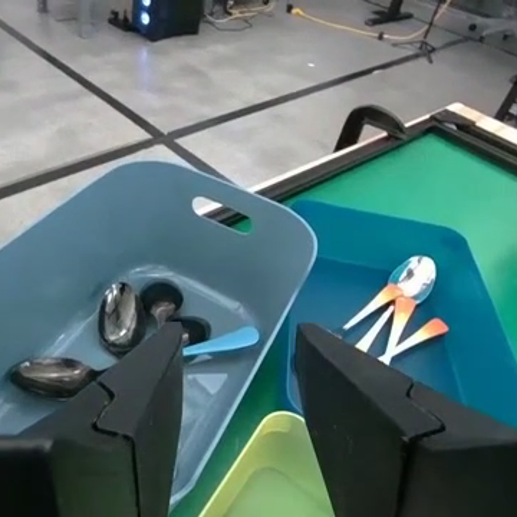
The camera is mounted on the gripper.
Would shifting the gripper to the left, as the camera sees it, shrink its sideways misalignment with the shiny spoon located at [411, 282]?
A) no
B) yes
A
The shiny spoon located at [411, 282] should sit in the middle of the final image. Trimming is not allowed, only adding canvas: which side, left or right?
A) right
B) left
A
